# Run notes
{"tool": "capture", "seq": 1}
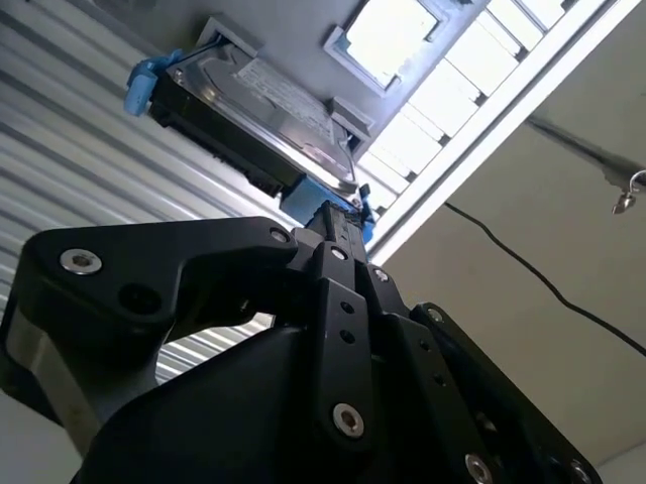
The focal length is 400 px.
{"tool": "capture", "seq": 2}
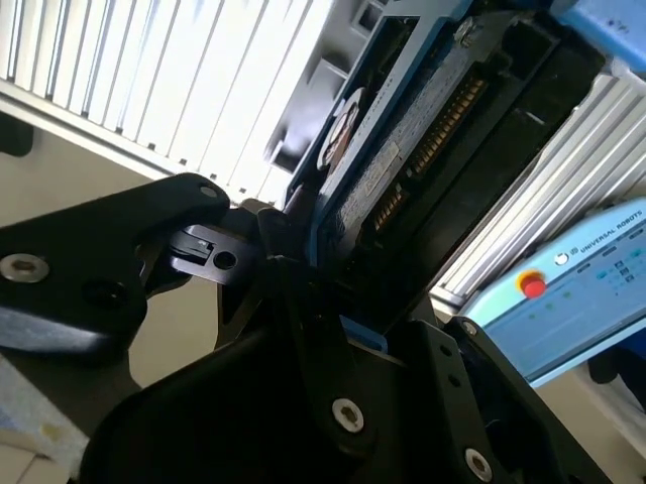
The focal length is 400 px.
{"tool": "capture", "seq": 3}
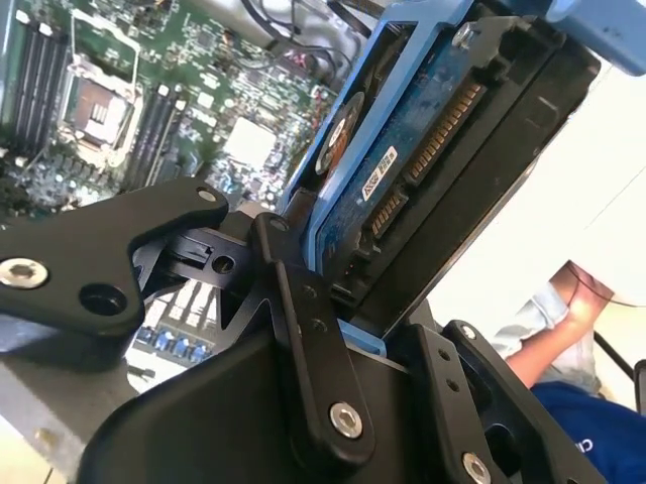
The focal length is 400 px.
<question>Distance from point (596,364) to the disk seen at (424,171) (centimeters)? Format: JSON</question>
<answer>{"result_cm": 133.3}</answer>
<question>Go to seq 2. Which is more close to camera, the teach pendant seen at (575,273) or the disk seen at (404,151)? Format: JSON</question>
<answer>{"result": "disk"}</answer>
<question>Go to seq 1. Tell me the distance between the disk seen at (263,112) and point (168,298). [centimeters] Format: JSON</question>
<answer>{"result_cm": 12.8}</answer>
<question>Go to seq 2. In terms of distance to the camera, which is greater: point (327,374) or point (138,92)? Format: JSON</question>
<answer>{"result": "point (138,92)"}</answer>
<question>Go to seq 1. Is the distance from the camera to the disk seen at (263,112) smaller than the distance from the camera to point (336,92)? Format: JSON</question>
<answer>{"result": true}</answer>
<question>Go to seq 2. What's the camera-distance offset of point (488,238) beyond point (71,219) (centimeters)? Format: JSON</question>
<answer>{"result_cm": 46.3}</answer>
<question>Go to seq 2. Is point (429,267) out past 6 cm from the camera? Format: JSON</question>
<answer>{"result": true}</answer>
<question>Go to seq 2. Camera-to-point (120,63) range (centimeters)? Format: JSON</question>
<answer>{"result_cm": 44.0}</answer>
